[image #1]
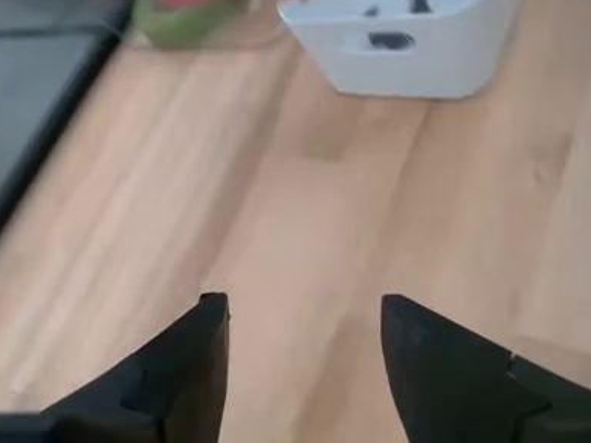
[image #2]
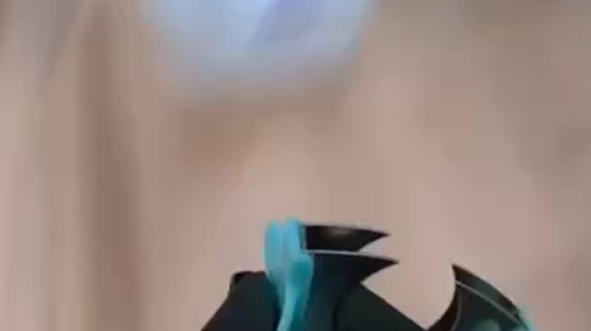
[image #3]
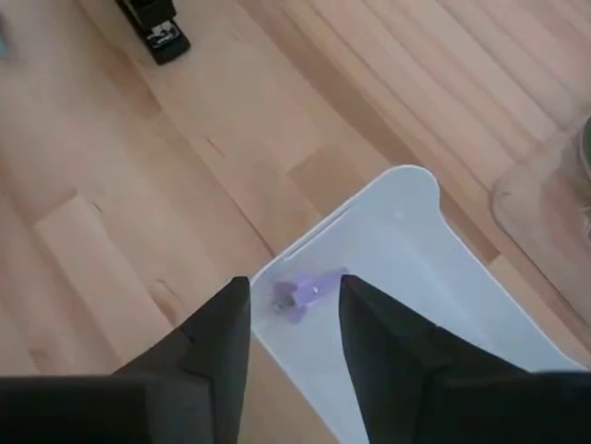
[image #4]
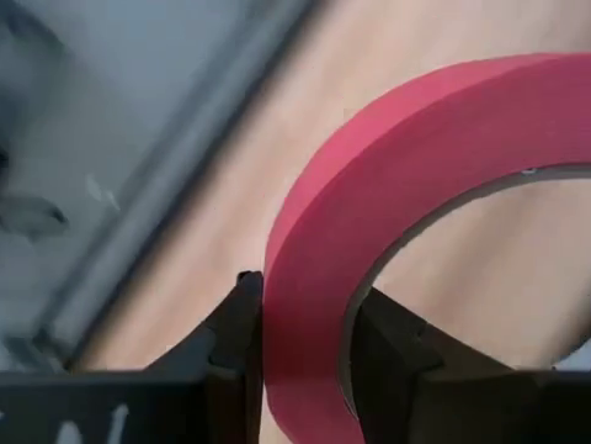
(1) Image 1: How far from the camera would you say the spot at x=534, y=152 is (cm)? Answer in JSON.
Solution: {"estimate_cm": 30.8}
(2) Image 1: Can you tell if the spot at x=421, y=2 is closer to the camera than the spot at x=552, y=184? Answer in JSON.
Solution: {"estimate": false}
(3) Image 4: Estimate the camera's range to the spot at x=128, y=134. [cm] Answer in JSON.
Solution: {"estimate_cm": 176.3}
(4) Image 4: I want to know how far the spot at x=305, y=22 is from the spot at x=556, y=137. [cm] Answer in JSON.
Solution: {"estimate_cm": 43.7}
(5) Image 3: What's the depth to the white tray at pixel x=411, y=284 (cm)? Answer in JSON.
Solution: {"estimate_cm": 30.6}
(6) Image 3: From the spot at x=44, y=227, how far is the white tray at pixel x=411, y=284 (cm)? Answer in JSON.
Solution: {"estimate_cm": 28.1}
